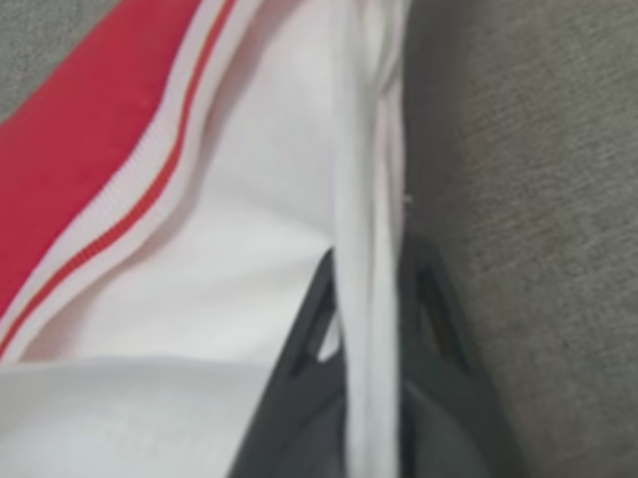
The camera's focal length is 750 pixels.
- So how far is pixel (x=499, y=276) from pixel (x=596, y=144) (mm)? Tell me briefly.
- roughly 25 mm
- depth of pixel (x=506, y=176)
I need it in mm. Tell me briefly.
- 114 mm.
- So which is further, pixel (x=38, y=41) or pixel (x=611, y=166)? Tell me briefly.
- Pixel (x=38, y=41).
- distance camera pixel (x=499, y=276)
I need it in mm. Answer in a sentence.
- I'd estimate 110 mm.
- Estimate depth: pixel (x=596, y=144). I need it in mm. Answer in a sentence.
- I'd estimate 109 mm.
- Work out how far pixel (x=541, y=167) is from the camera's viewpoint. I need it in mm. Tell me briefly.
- Roughly 112 mm from the viewpoint.
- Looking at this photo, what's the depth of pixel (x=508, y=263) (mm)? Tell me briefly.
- Approximately 109 mm.
